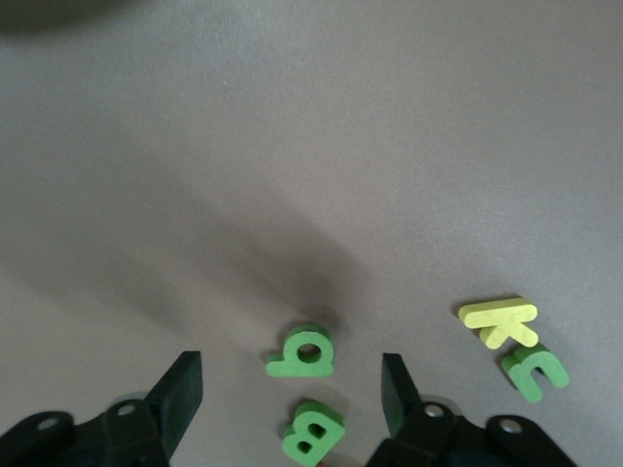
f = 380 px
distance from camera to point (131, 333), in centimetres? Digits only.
19

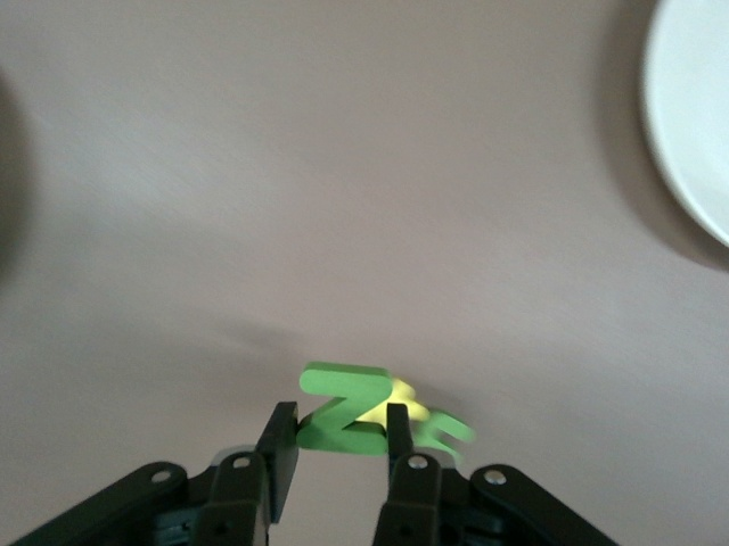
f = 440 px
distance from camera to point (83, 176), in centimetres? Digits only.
23

